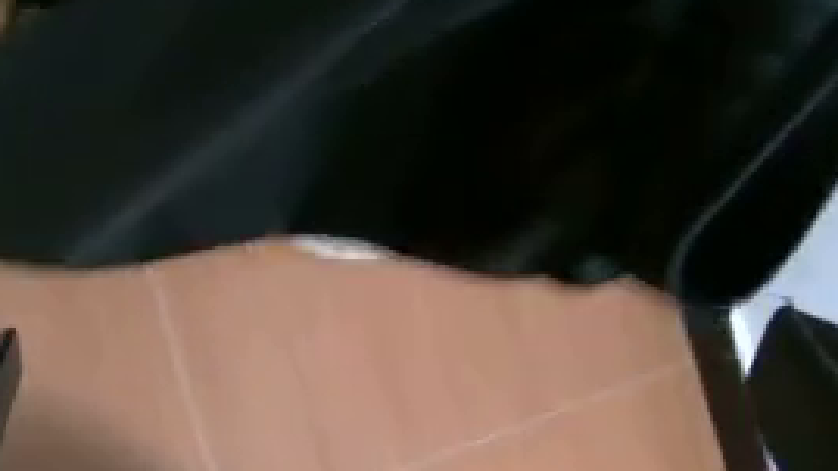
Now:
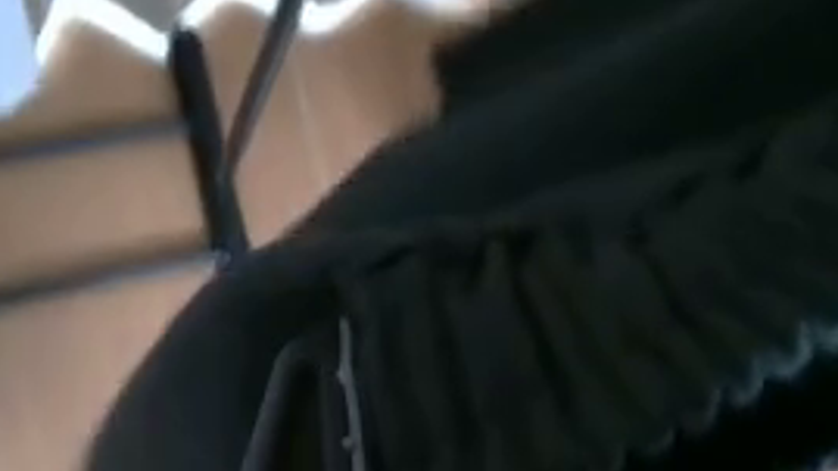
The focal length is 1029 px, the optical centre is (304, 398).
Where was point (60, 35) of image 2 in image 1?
out of view
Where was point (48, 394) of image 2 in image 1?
out of view
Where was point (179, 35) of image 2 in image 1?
out of view
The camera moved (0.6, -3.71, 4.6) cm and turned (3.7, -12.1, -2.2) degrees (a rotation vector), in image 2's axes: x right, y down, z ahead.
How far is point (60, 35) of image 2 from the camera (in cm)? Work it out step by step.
Same point in image 1: out of view, so can't triangulate
Depth ≈ 124.2 cm
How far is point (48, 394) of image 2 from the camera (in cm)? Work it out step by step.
Same point in image 1: out of view, so can't triangulate
Depth ≈ 118.2 cm
